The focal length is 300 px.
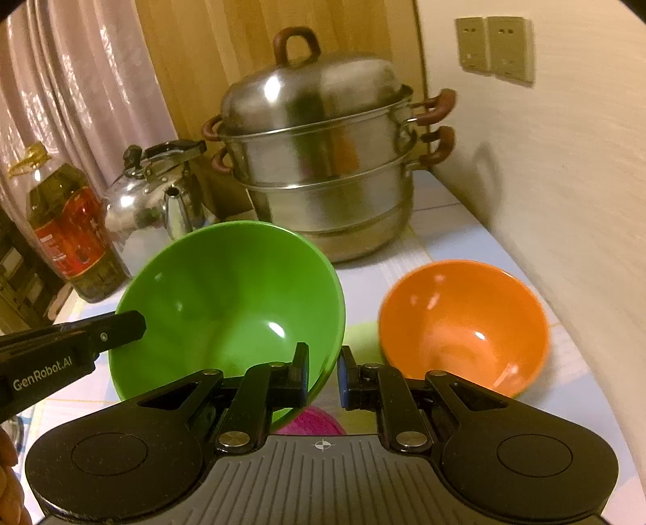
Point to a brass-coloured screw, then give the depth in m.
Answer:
[236, 438], 0.056 m

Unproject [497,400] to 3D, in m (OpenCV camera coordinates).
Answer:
(0.048, 0.033, 0.068)

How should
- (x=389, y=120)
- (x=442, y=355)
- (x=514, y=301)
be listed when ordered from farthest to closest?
(x=389, y=120) → (x=442, y=355) → (x=514, y=301)

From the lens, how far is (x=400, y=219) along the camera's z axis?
42.9cm

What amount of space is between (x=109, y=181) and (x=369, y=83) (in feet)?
5.33

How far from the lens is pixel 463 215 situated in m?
0.49

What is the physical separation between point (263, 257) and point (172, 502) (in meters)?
0.17

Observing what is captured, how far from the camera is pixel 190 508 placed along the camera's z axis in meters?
0.04

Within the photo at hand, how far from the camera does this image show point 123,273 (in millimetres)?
560

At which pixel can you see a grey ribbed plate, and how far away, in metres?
(323,481), 0.046 metres

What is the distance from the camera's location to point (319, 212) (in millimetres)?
380

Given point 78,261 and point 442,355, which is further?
point 78,261

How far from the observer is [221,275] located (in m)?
0.20

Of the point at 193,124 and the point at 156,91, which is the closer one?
the point at 193,124

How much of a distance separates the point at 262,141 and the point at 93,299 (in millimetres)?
508

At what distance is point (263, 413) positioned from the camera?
0.07 m

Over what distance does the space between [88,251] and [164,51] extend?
1.364ft

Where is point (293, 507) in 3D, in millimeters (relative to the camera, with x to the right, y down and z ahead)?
(-4, 37, 39)

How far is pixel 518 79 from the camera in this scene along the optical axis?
10.07 inches
